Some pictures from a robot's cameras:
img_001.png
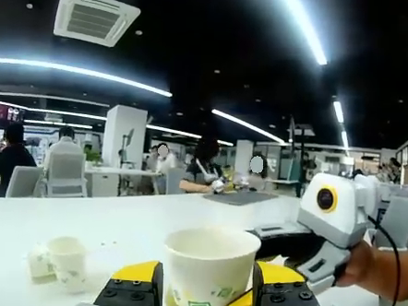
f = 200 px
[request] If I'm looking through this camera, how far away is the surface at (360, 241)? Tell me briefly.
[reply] That's 0.15 m.
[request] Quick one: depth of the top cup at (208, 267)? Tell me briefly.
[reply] It's roughly 0.10 m from the lens.
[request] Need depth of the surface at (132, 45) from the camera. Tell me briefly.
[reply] The surface at (132, 45) sits about 2.53 m away.
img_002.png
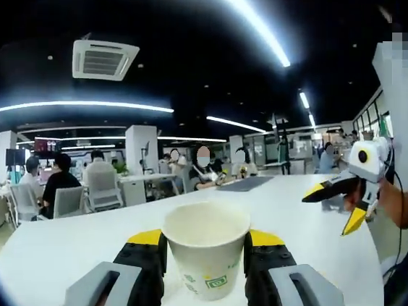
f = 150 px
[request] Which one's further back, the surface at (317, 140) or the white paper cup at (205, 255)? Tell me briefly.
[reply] That would be the surface at (317, 140).
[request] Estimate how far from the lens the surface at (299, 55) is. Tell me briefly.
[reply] The depth is 1.90 m.
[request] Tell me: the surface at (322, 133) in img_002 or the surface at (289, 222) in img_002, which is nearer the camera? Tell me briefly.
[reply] The surface at (289, 222) in img_002.
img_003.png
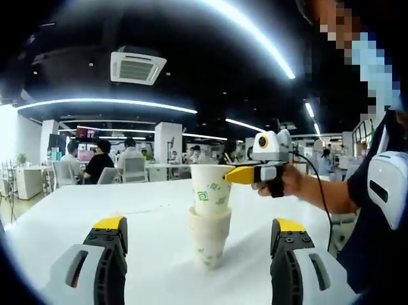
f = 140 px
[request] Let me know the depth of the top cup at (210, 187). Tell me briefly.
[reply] 0.19 m or so.
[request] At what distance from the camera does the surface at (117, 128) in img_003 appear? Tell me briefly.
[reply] It's about 5.42 m away.
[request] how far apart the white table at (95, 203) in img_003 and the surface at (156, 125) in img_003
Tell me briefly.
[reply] I get 6.36 m.
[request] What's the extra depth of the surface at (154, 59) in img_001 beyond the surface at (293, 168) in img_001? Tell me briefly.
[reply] My estimate is 1.07 m.
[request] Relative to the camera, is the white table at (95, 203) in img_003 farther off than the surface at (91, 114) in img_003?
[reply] no
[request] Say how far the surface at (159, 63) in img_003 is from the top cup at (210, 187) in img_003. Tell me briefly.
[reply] Around 2.41 m, point to point.
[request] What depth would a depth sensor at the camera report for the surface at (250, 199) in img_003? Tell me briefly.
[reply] The surface at (250, 199) in img_003 sits about 0.64 m away.
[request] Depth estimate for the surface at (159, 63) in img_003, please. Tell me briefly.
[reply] Approximately 1.78 m.
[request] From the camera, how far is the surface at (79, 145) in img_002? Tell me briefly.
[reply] Roughly 4.48 m.
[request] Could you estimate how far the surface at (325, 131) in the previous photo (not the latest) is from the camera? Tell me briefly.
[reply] The depth is 4.38 m.
